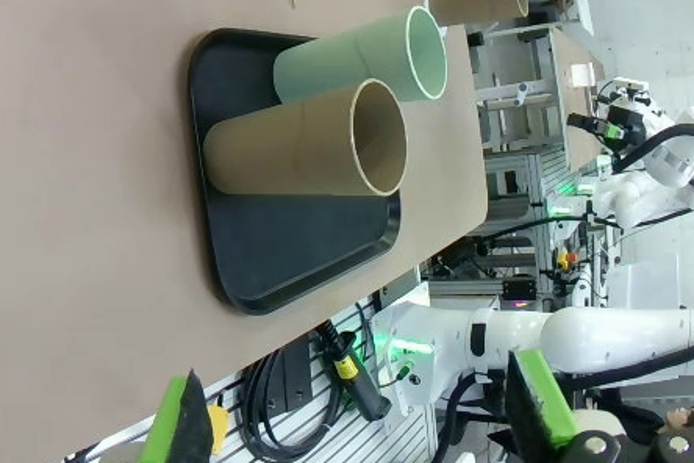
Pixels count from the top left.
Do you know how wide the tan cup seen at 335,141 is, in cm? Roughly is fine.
7 centimeters

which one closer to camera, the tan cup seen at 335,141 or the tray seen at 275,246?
The tan cup

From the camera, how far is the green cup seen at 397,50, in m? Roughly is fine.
0.48 meters

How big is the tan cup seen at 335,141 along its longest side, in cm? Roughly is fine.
17 centimeters

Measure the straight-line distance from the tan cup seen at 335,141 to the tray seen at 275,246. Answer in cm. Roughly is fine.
20 centimeters

